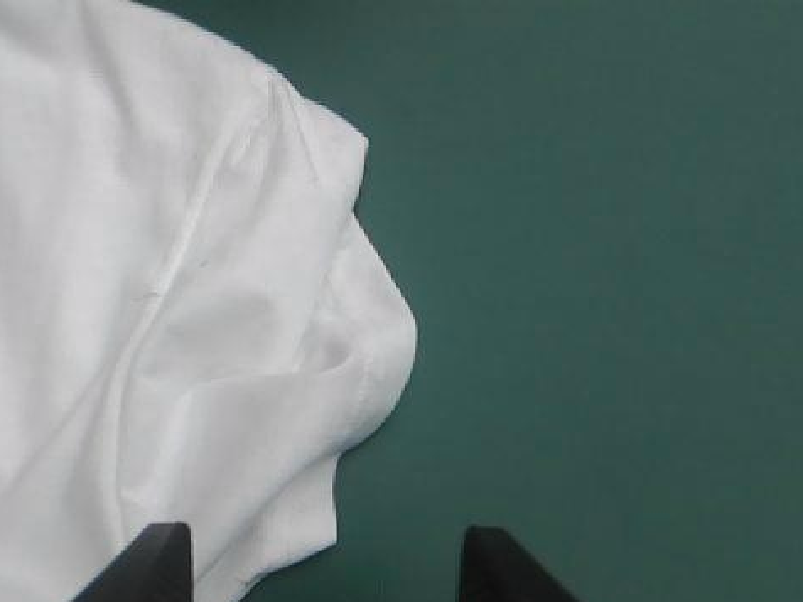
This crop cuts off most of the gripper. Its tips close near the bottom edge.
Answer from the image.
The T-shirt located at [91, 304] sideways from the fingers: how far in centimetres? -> left 8.1
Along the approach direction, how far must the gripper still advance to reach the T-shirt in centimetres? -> 18.1
